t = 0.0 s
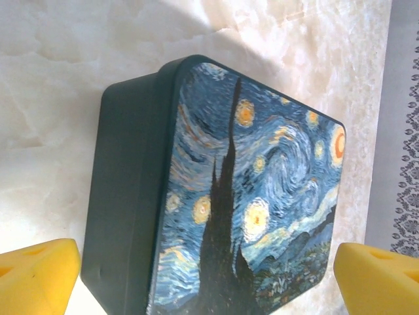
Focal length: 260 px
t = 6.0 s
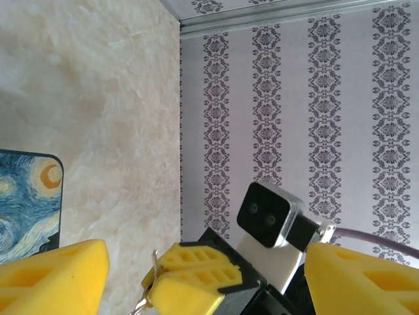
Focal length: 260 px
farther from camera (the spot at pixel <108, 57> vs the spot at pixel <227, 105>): the spot at pixel <227, 105>
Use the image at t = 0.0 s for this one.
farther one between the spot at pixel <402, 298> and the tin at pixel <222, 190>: the tin at pixel <222, 190>
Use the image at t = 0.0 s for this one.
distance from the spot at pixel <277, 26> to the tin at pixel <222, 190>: 0.218 m
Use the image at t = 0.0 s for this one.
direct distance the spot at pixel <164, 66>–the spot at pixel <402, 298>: 0.102 m
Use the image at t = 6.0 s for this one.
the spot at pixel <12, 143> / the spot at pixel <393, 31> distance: 0.732 m
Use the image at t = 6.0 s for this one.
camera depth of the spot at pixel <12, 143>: 0.253 m
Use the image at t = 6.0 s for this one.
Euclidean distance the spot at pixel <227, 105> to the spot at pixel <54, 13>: 0.454 m
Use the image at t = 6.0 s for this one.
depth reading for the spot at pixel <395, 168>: 0.563 m
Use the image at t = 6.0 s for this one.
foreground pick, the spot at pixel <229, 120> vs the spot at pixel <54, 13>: the spot at pixel <54, 13>
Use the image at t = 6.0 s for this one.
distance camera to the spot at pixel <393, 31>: 0.562 m
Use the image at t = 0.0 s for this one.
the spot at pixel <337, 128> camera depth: 0.193 m
